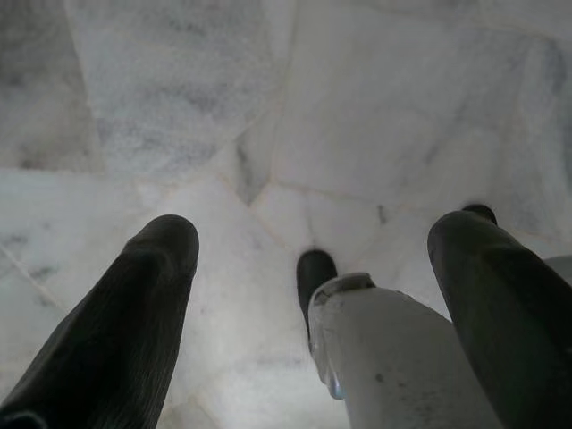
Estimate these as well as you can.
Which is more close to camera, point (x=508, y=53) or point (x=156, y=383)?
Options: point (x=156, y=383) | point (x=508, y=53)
point (x=156, y=383)

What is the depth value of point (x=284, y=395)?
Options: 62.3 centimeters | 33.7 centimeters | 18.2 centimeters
62.3 centimeters

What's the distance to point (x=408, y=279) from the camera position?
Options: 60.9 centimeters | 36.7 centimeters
60.9 centimeters

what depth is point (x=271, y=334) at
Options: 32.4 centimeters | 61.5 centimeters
61.5 centimeters

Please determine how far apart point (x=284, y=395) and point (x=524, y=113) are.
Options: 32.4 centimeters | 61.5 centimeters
61.5 centimeters

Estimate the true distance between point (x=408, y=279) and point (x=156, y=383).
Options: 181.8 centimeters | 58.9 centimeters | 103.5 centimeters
58.9 centimeters

